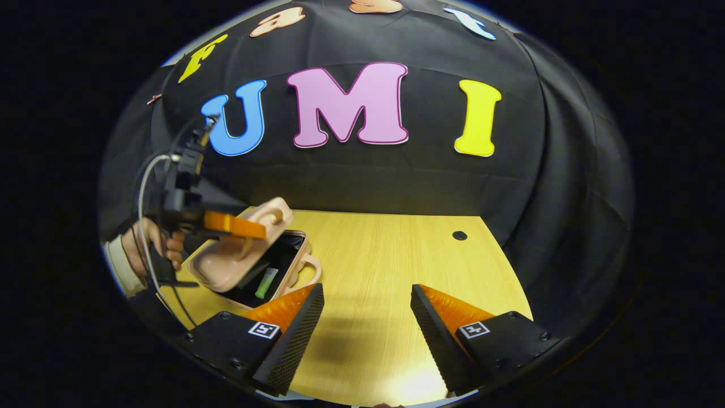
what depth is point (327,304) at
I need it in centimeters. 37.0 cm
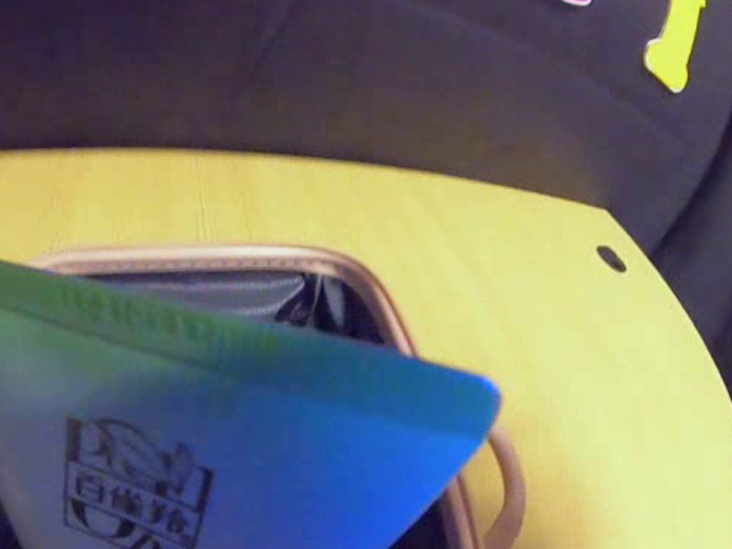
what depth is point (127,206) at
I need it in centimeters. 37.7 cm
